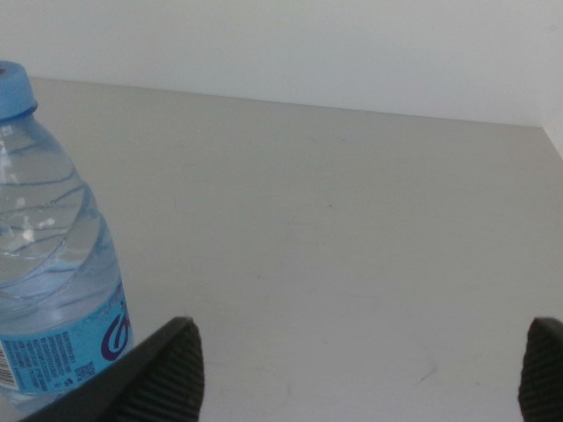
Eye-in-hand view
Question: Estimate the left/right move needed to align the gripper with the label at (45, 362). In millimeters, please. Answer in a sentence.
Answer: To be in line with the label at (45, 362), the fingertips should slide 130 mm left.

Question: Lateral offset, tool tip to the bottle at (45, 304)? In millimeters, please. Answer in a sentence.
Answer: In the left-right direction, the bottle at (45, 304) is displaced from the claw by 123 mm left.

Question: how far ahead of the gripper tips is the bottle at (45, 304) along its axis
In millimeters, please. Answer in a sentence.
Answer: Moving straight along its axis, the tool tip reaches the level of the bottle at (45, 304) after 85 mm.

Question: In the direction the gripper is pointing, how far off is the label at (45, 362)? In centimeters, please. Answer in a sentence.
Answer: The gripper's remaining advance to be level with the label at (45, 362) is 8.9 cm.

